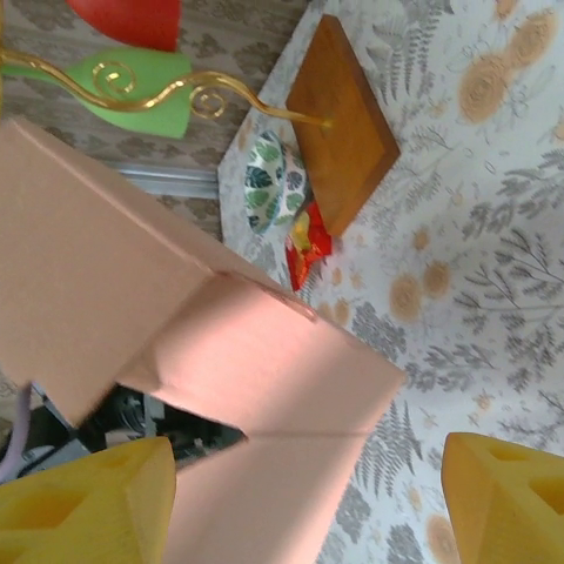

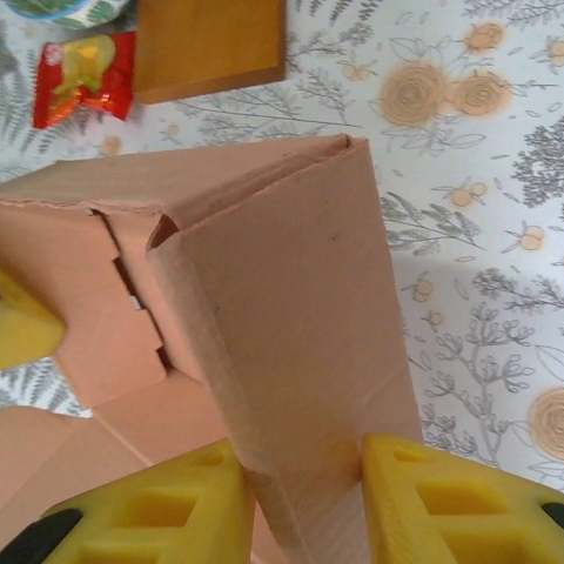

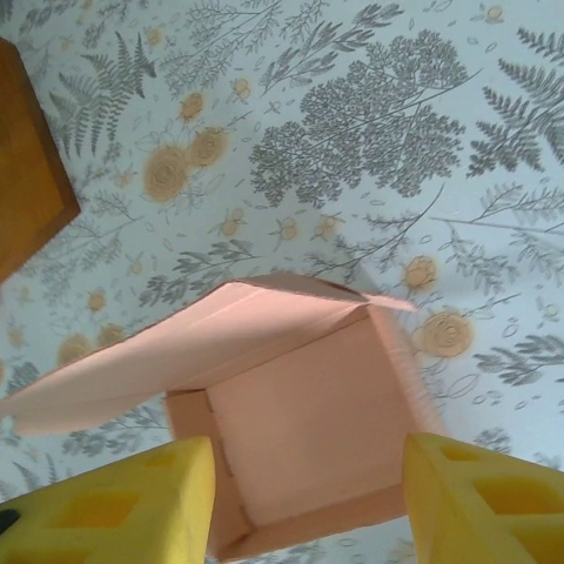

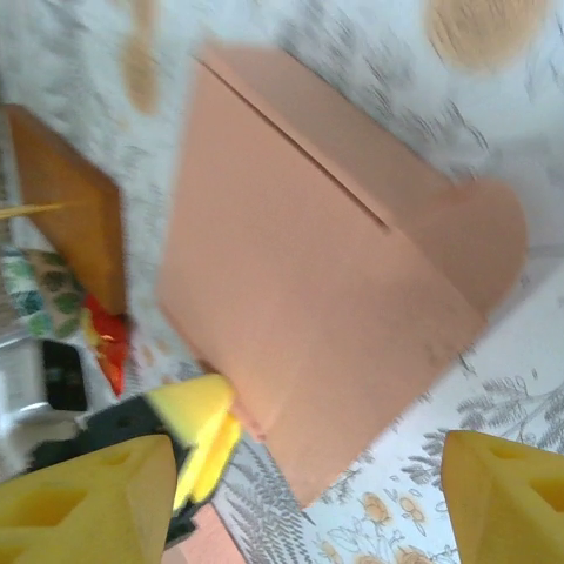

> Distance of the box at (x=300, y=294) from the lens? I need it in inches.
6.7 inches
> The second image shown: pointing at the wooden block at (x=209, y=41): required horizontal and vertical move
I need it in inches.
left by 2.7 inches; up by 3.5 inches
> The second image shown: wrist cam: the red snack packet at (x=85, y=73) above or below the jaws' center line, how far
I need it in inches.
up by 2.7 inches
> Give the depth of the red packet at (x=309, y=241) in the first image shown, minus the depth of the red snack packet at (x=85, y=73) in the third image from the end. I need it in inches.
5.8 inches
